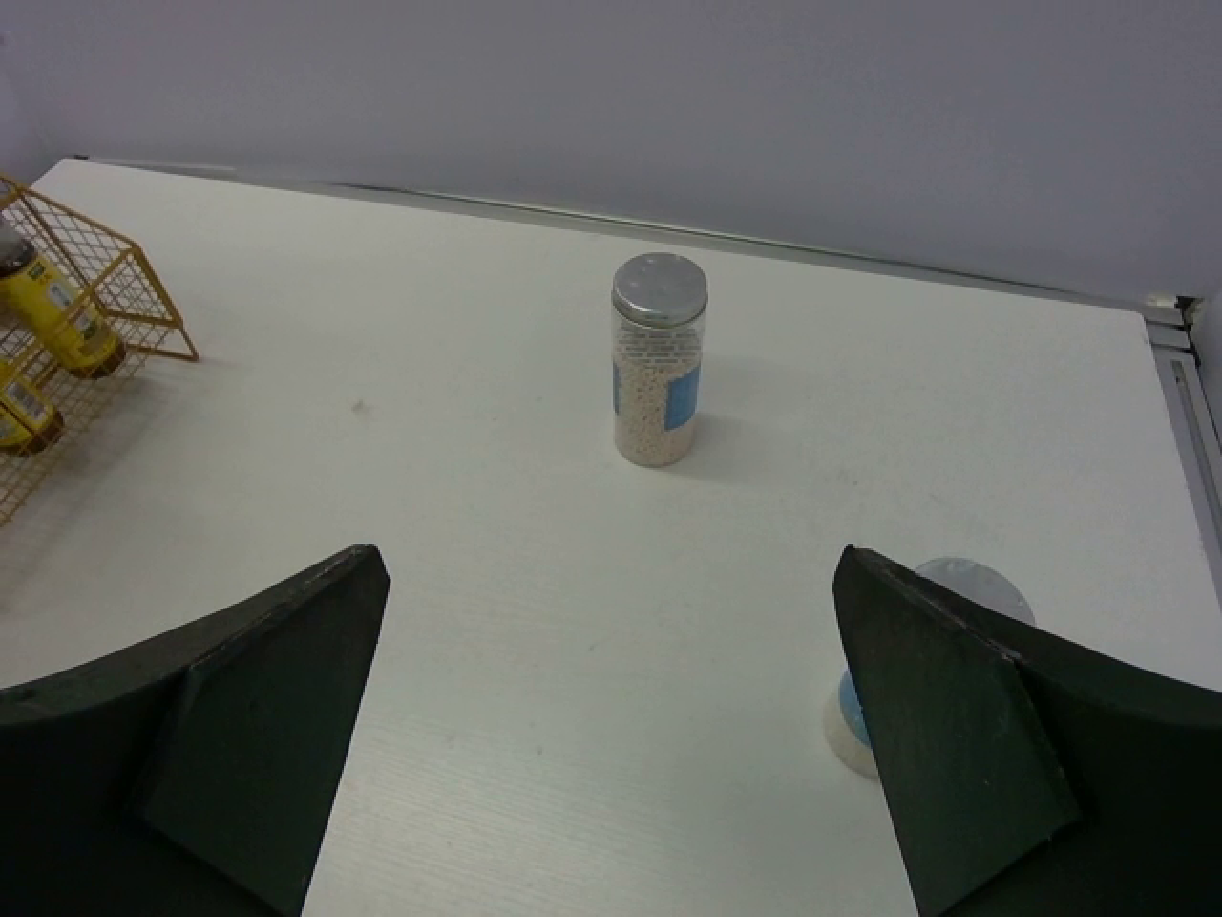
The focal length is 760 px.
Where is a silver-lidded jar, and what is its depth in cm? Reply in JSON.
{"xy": [659, 291], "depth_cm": 44.3}
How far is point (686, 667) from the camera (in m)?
0.46
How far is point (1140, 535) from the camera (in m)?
0.51
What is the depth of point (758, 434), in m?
0.56
